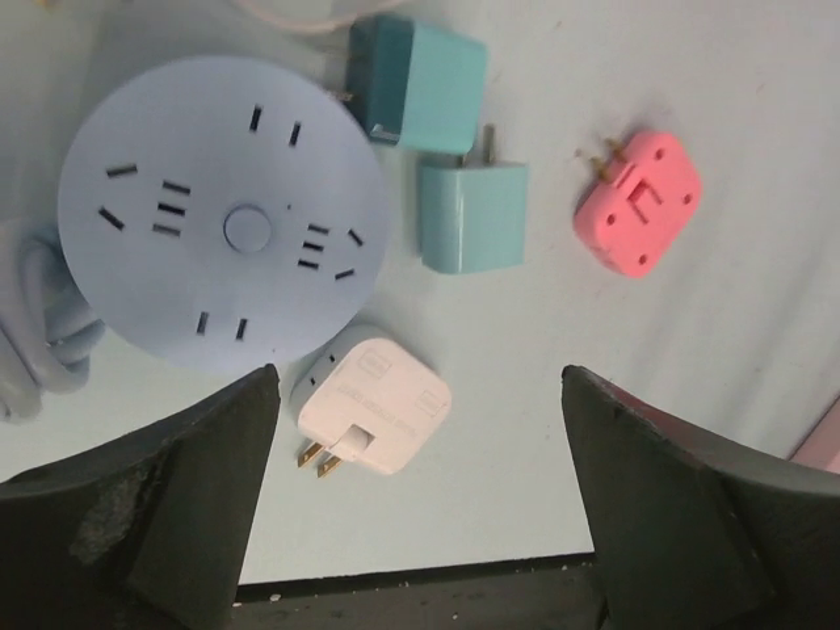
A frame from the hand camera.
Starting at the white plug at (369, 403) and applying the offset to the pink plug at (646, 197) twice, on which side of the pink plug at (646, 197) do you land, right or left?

right

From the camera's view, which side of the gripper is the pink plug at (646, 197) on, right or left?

right

